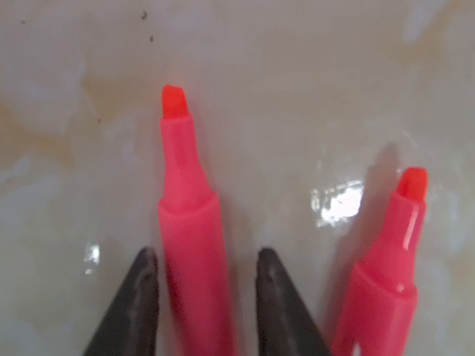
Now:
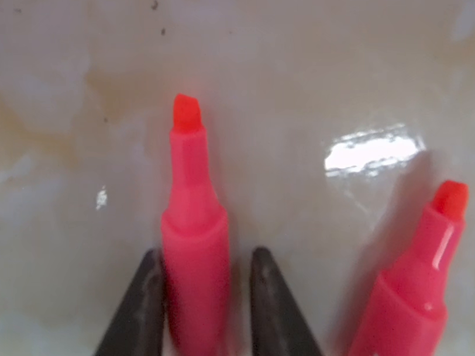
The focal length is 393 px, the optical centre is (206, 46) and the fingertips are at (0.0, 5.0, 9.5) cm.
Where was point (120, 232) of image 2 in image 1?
[112, 230]
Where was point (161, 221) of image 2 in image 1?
[154, 211]
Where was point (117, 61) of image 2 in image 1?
[110, 66]
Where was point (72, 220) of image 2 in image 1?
[66, 219]
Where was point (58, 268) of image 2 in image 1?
[52, 268]
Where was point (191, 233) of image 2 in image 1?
[185, 210]
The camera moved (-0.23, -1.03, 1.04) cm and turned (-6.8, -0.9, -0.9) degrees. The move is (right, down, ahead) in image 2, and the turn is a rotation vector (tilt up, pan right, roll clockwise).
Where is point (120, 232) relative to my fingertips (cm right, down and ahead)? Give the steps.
In image 1: (112, 230)
Lens distortion: small
Corrected for the turn = (112, 230) rotated by (6.8, 0.9, 0.9) degrees = (120, 174)
Parallax in y = 174 - 232 = -58 px
Pixels from centre = 174 - 46 = 128 px
Depth = (focal length * move down - pixels from centre * move ahead) / parallax = (393 * (-1.03) - 128 * 1.04) / (-58) = (-404.79 - 133.12) / (-58) = -537.91 / (-58) = 9.3 cm
Right of the camera ~ -2.0 cm
Down from the camera ~ 4.1 cm
Offset = (right, down, depth) - fingertips = (-2.0, 4.1, 9.3) - (0.0, 5.0, 9.5) = (-2.0, -0.9, -0.2) cm
Would the fingertips close on that exact spot? maybe
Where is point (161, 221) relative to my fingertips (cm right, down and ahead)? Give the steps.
In image 1: (154, 211)
Lens distortion: small
Corrected for the turn = (154, 211) rotated by (6.8, 0.9, 0.9) degrees = (160, 158)
Parallax in y = 158 - 221 = -63 px
Pixels from centre = 158 - 46 = 112 px
Depth = (focal length * move down - pixels from centre * move ahead) / parallax = (393 * (-1.03) - 112 * 1.04) / (-63) = (-404.79 - 116.48) / (-63) = -521.27 / (-63) = 8.3 cm
Right of the camera ~ -0.9 cm
Down from the camera ~ 3.4 cm
Offset = (right, down, depth) - fingertips = (-0.9, 3.4, 8.3) - (0.0, 5.0, 9.5) = (-0.9, -1.6, -1.2) cm
Would the fingertips close on that exact spot? no
